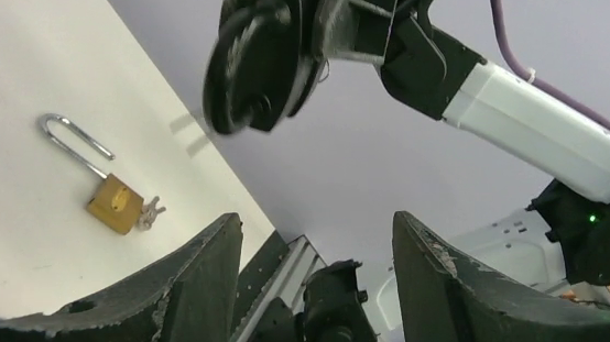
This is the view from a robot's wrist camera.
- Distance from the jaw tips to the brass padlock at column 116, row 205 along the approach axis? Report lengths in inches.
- 6.2 in along the approach axis.
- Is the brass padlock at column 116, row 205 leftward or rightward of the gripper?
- Should be left.
